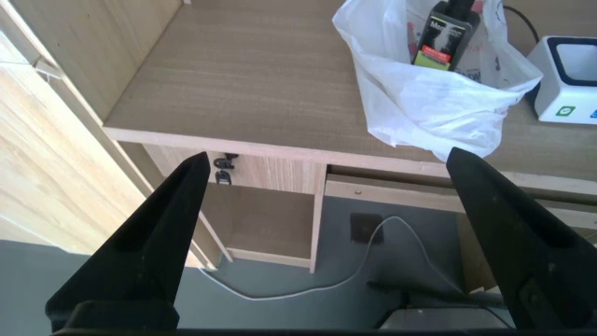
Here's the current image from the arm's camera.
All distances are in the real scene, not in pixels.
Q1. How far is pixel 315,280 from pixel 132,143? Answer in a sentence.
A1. The direct distance between pixel 315,280 and pixel 132,143 works out to 64.5 cm.

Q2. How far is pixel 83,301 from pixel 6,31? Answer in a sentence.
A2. The direct distance between pixel 83,301 and pixel 6,31 works out to 33.5 cm.

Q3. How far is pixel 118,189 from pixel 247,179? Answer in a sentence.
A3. The direct distance between pixel 118,189 and pixel 247,179 works out to 22.4 cm.

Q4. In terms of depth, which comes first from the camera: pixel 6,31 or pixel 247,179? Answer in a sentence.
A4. Checking pixel 6,31 against pixel 247,179, the one with less depth is pixel 6,31.

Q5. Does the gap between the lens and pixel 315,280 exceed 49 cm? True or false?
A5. true

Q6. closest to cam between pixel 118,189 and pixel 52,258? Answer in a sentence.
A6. In this photo, of pixel 118,189 and pixel 52,258, the one closer to the camera is pixel 118,189.

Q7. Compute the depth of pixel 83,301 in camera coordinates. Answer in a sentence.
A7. The camera sees pixel 83,301 at a depth of 6.8 cm.

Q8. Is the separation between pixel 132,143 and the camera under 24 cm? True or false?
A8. false

